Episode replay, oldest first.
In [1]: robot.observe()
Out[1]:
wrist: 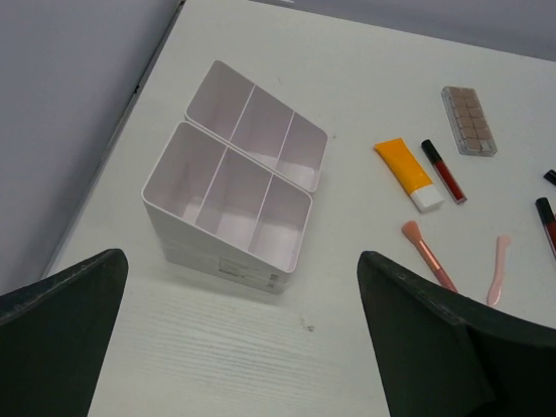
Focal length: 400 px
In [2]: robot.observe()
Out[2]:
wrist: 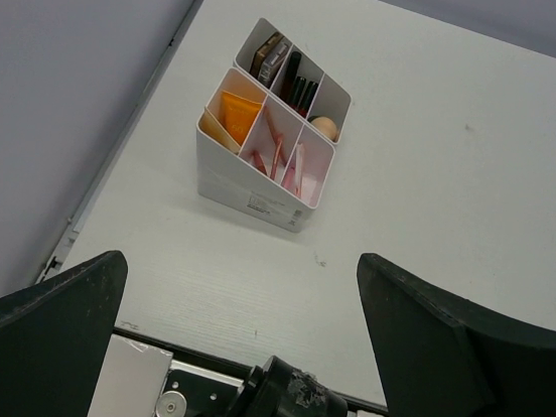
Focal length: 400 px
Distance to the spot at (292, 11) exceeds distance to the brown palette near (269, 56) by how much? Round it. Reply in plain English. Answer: The spot at (292, 11) is more remote from the camera than the brown palette near (269, 56) by 25 cm.
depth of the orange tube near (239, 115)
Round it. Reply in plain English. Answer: The orange tube near (239, 115) lies at roughly 44 cm from the camera.
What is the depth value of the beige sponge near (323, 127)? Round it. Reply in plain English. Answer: The beige sponge near (323, 127) has a depth from the camera of 50 cm.
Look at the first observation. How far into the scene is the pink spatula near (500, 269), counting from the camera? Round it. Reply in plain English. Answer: The estimated depth of the pink spatula near (500, 269) from the camera is 48 cm.
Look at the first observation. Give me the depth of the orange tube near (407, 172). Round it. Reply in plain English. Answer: The distance from the camera to the orange tube near (407, 172) comes out to 52 cm.
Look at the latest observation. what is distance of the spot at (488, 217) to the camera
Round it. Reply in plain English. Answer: From the lens, the spot at (488, 217) is about 57 cm away.
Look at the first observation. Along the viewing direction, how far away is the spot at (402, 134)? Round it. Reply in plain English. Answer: The distance between the lens and the spot at (402, 134) is 58 cm.
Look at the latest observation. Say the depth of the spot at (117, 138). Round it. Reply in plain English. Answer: The range from the camera to the spot at (117, 138) is 54 cm.
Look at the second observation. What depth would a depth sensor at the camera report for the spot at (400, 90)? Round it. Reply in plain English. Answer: The camera sees the spot at (400, 90) at a depth of 65 cm.
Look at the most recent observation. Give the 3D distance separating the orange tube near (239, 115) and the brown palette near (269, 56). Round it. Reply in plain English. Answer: distance from the orange tube near (239, 115) to the brown palette near (269, 56) is roughly 7 cm
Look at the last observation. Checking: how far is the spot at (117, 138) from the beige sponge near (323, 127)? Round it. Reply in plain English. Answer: As the crow flies, the spot at (117, 138) to the beige sponge near (323, 127) is 28 cm.
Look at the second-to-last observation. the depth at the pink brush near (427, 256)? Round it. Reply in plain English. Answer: The pink brush near (427, 256) is at a depth of 48 cm.
